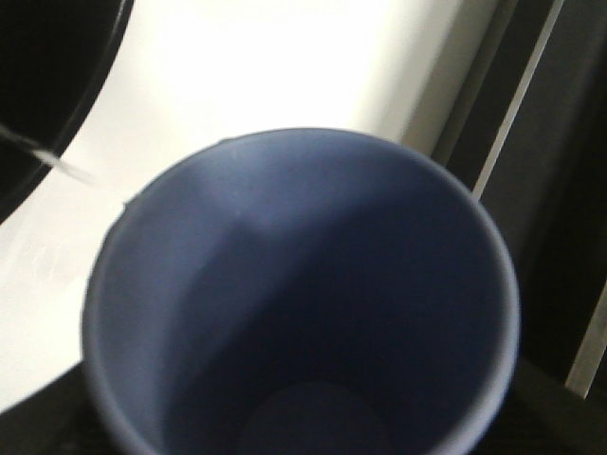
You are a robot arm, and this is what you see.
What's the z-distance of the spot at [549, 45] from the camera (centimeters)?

Its depth is about 29.2 centimeters.

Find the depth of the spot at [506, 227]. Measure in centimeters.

Roughly 32.2 centimeters.

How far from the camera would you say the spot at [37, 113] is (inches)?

It's about 6.4 inches away.

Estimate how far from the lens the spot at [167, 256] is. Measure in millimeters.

It's 105 millimeters away.

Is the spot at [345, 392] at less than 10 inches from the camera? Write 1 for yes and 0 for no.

1

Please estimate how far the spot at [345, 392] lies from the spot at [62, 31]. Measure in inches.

I'd say 6.2 inches.

